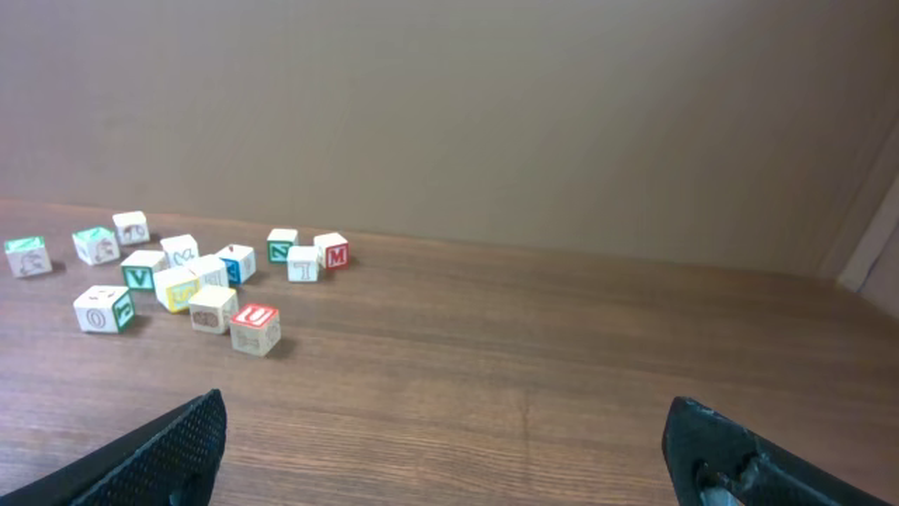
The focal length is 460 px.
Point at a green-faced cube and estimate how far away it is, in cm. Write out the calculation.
Pixel: (145, 262)
Opposite edges: (143, 250), (143, 290)
Apparent size = 290 - 250 = 40 px
Actual size ≈ 4.1 cm
Depth = focal length * actual size / apparent size = 460 * 4.1 / 40 = 47.1 cm
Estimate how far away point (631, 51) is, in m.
0.53
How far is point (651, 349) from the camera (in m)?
0.45
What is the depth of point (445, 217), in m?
0.63
